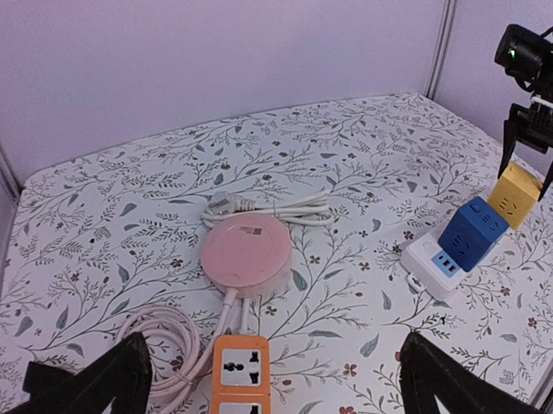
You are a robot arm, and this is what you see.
To separate the white power strip near (436, 273) from the pink round reel near (246, 250) by inserting the gripper between them, on which side of the pink round reel near (246, 250) does it enter in the image, right or left? Format: JSON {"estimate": "right"}
To pan the camera from the pink round reel near (246, 250) toward the blue plug cube near (477, 228), which way should it not turn, left or right? Format: JSON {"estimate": "left"}
Would a small rightward step of the gripper, as seen by the wrist camera, shrink its side-to-side gap to the white power strip near (436, 273)? Format: JSON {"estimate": "yes"}
